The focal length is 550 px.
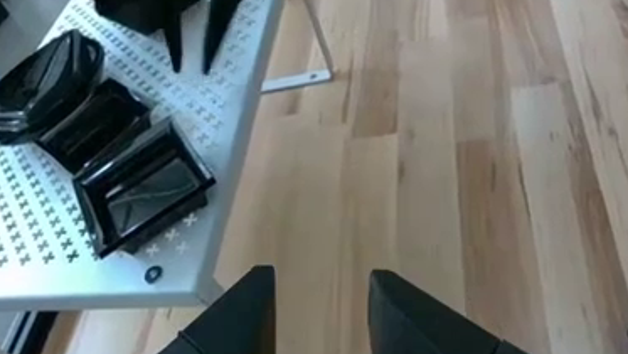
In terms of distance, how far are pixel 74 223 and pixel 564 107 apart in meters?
0.349

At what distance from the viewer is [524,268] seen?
0.342 m

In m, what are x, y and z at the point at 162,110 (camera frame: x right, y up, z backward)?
(-0.093, 0.040, -0.329)

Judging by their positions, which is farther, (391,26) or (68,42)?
(391,26)

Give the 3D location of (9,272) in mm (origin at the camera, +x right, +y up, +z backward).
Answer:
(-161, -50, -275)

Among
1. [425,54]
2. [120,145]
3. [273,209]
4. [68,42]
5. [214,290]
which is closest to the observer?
[214,290]

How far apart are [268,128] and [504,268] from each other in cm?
25.1

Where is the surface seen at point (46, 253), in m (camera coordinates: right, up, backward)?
(-0.141, -0.040, -0.276)

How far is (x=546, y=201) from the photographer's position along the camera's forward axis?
14.52 inches

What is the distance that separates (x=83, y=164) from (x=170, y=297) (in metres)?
0.122

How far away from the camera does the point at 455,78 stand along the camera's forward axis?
475mm

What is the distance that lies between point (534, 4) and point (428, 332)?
0.498 m

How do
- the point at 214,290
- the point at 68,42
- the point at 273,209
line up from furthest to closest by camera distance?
the point at 273,209
the point at 68,42
the point at 214,290

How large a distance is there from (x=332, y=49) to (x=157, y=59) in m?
0.229

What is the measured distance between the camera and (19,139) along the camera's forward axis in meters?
0.325

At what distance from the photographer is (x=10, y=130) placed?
32.7 centimetres

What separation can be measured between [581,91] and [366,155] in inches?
6.57

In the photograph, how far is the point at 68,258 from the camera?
268 millimetres

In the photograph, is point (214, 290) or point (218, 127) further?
point (218, 127)

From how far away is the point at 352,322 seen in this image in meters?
0.352

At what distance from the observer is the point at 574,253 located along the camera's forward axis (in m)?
0.339

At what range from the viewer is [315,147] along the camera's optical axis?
1.546ft

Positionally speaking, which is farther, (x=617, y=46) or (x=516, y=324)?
(x=617, y=46)
